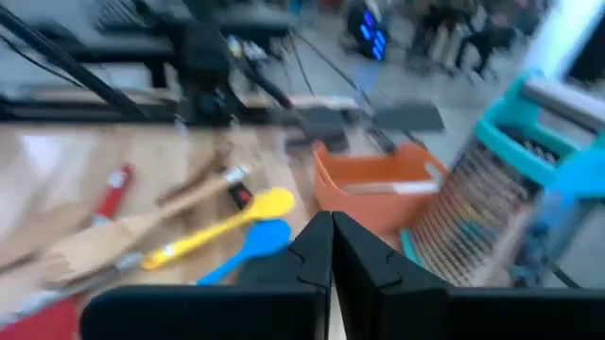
**how far till the fingertips are even with the blue spoon at (x=267, y=239)
Give it in inches. Tell me briefly.**
9.2 inches forward.

**Measure the sideways offset of the blue spoon at (x=267, y=239) from the jaws. Give it in inches. Tell me briefly.**
About 2.1 inches left, I think.

**The orange tray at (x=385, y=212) is to the right of the end effector, true? (yes/no)**
Yes

**I'd like the distance from the camera to the orange tray. Give it in inches. Tell me briefly.**
It's about 16.3 inches away.

**Up or down in the image to point at the blue spoon at (x=267, y=239)? Tell me briefly.**
The gripper should go down.

